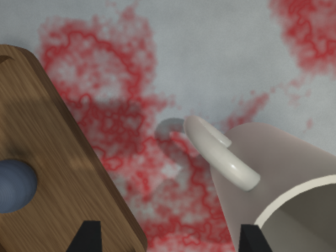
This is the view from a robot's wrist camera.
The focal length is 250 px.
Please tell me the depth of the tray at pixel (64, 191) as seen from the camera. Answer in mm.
207

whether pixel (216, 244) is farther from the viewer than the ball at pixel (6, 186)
Yes.

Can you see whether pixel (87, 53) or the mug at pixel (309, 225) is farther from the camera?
pixel (87, 53)

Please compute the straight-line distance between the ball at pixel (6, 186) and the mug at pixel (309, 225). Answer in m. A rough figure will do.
0.20

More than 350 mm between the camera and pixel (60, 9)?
No.

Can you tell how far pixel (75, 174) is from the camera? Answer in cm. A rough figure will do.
20

